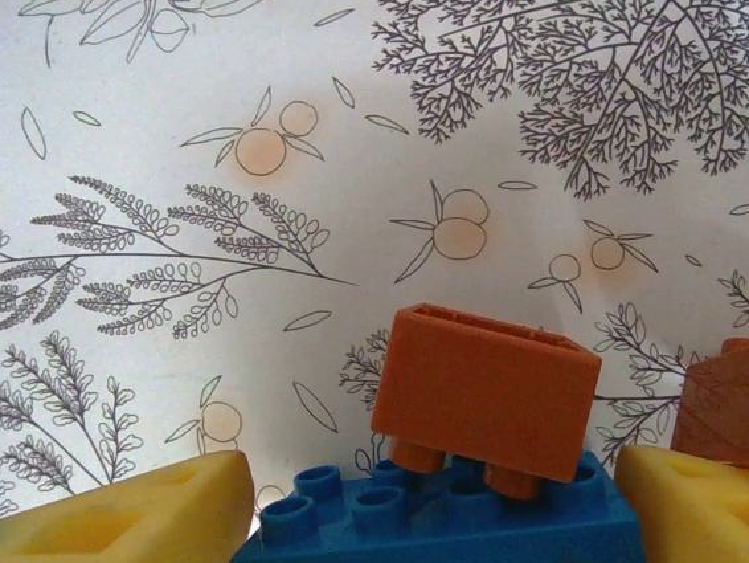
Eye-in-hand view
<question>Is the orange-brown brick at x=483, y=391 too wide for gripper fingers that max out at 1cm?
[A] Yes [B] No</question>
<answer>A</answer>
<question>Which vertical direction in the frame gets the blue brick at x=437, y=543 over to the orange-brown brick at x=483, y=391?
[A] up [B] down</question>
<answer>A</answer>
